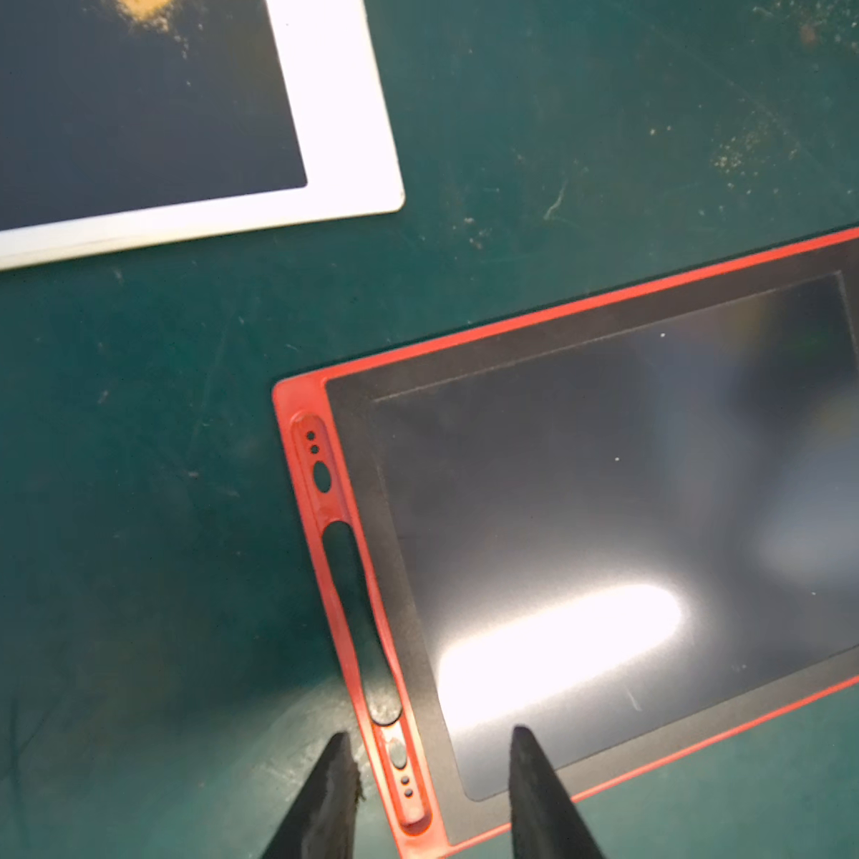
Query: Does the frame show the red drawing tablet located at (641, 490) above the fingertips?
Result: yes
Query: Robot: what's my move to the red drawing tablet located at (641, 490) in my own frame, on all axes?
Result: right by 7.0 centimeters; up by 0.9 centimeters; forward by 7.5 centimeters
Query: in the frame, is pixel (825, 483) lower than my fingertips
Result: no
